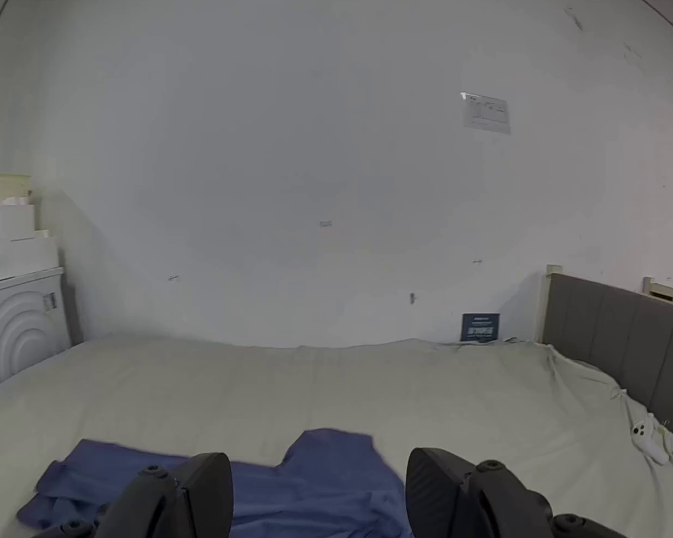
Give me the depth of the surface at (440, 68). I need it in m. 1.132 m
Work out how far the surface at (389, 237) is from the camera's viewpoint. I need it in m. 1.195 m
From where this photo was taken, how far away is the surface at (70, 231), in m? 1.182 m
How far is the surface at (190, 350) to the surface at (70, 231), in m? 0.949 m
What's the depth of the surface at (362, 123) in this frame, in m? 1.160 m
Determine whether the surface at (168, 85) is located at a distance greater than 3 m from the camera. no
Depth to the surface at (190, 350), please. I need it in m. 1.045 m
